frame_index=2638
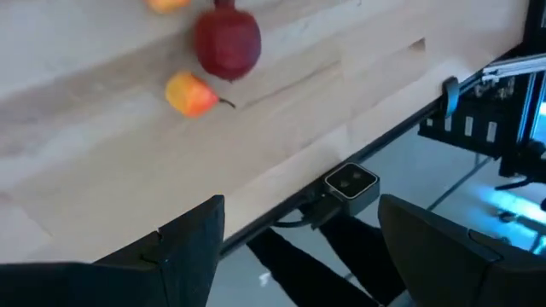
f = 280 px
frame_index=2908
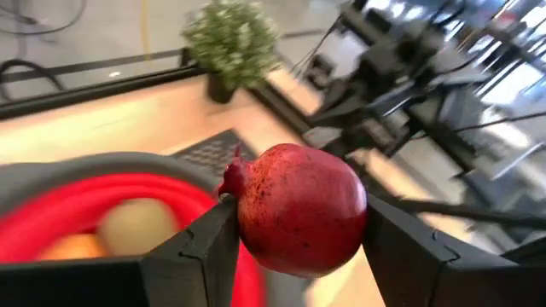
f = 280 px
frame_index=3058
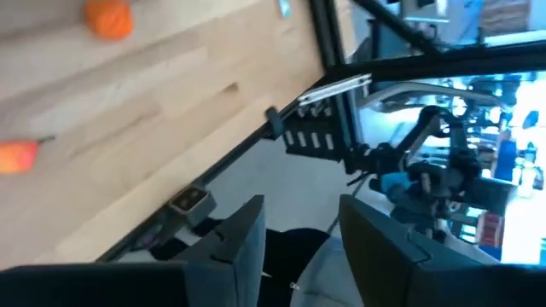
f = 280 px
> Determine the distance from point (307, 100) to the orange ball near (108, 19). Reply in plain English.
Looks like 0.391 m.
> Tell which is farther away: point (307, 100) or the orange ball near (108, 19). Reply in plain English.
Point (307, 100) is the more distant one.
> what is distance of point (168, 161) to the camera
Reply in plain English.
About 0.367 m from the camera.
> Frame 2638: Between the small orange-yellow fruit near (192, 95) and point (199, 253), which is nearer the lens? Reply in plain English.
The nearer one is point (199, 253).
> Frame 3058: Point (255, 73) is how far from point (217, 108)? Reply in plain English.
About 0.102 m, straight-line.
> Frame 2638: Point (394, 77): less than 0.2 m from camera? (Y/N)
N
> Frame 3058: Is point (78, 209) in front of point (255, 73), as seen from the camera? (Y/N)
Y
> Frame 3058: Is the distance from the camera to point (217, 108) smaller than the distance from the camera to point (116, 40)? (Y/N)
N
